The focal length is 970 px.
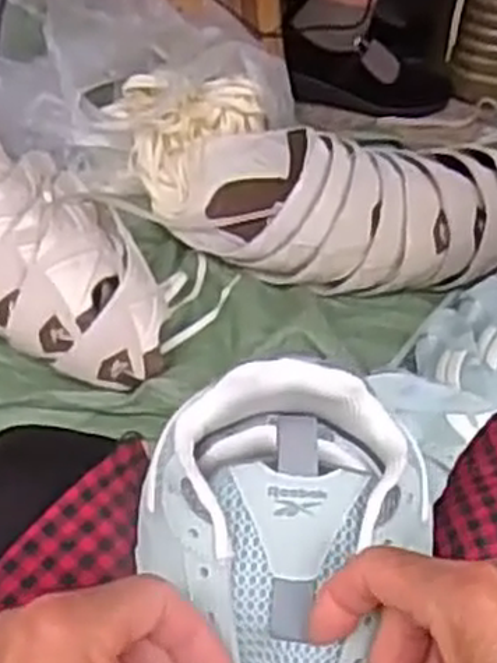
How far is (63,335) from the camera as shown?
910 millimetres

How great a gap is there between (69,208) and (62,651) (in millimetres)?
707

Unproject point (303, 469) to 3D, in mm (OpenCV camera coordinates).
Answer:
(21, 53, 370)

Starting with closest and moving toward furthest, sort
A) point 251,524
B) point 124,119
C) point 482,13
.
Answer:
point 251,524, point 124,119, point 482,13

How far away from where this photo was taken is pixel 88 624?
305 millimetres

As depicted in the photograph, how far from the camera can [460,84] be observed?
4.399 ft

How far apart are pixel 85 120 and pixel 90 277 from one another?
0.298 metres

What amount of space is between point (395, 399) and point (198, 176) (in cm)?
41.6

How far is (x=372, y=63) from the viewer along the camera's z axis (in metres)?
1.306

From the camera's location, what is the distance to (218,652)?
345mm

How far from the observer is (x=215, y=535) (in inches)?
14.13

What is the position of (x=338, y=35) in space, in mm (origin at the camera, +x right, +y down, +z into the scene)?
(114, -368, 1282)

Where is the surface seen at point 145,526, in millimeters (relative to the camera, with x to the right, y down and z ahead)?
(-42, 79, 388)

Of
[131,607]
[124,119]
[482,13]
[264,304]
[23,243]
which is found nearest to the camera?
[131,607]

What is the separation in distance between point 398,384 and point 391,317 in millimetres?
215

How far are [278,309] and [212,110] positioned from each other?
0.886ft

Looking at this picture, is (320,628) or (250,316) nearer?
(320,628)

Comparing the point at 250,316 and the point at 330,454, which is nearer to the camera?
the point at 330,454

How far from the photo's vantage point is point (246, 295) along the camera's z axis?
1023 mm

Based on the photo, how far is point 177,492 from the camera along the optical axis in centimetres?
36.6

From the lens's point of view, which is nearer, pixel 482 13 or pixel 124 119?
pixel 124 119

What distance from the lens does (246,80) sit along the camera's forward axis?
113.7cm
